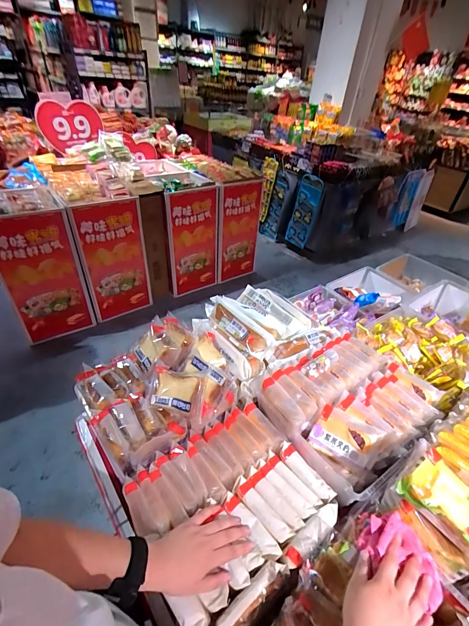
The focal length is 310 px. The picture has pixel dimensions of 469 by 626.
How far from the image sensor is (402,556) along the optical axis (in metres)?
0.426

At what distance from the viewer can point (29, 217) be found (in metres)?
1.435

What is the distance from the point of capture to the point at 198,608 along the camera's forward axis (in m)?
0.422

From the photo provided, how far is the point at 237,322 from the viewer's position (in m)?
0.812

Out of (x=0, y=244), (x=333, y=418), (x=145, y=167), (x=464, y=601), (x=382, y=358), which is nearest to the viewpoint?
(x=464, y=601)

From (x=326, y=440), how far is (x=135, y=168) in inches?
65.52

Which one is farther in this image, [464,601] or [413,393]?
[413,393]

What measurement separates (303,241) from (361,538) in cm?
260.0

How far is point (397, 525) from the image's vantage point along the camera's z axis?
441 millimetres

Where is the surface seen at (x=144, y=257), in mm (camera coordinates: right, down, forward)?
(-533, -327, 1881)

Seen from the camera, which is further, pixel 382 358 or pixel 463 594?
pixel 382 358

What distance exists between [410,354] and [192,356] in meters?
0.552

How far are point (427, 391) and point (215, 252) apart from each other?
1.741 m

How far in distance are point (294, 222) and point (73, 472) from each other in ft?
7.962

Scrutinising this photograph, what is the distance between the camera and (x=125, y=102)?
2.254 meters

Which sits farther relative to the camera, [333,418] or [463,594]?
[333,418]

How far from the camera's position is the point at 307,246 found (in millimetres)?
2837

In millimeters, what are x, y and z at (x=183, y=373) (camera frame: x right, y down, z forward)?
(-108, 132, 669)

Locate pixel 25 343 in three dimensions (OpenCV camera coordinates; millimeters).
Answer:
(-1183, 174, 1786)

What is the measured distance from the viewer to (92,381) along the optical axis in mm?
715

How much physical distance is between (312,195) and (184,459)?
2528 mm

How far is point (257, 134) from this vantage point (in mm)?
2606

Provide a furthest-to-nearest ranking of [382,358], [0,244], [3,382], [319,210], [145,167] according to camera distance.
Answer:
[319,210], [145,167], [3,382], [0,244], [382,358]
